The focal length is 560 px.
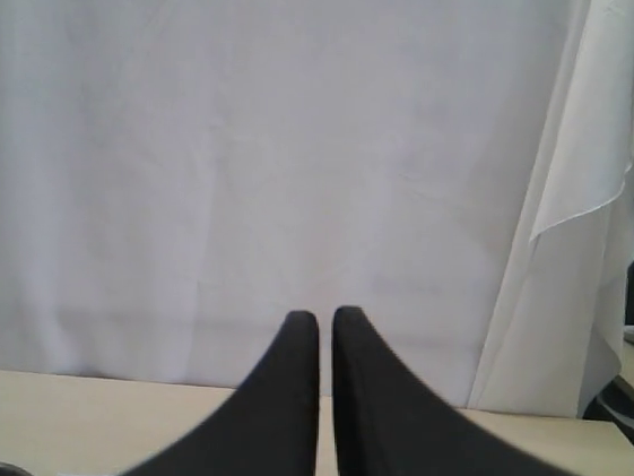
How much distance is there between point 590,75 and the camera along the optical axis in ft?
2.414

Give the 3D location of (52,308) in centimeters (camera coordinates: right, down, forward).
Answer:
(-42.7, 11.3, 89.9)

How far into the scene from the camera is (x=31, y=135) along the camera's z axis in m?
0.806

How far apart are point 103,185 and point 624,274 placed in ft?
2.671

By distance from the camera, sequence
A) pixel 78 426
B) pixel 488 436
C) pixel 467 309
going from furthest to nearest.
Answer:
1. pixel 467 309
2. pixel 78 426
3. pixel 488 436

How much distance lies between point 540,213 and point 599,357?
0.314m

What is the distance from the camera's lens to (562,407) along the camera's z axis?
0.956 metres

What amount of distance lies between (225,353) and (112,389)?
0.189 meters

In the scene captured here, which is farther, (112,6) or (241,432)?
(112,6)

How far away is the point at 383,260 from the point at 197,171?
319mm

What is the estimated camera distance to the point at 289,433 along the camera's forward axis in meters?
0.070

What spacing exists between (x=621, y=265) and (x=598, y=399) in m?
0.271

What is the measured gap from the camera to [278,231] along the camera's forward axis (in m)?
0.861

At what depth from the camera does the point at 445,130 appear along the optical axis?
2.674 feet

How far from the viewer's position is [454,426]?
7.1 centimetres

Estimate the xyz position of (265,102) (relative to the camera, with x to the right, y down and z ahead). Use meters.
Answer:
(-0.075, -0.196, 0.797)

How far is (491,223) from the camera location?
859 mm

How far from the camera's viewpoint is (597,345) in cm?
93.5

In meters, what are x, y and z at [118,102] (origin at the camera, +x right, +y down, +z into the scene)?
(-0.286, -0.195, 0.793)

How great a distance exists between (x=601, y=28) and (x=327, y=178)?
0.407 m

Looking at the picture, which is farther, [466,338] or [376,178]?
[466,338]

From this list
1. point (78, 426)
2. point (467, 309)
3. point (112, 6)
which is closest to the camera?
point (112, 6)

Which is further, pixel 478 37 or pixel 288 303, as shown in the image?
pixel 288 303
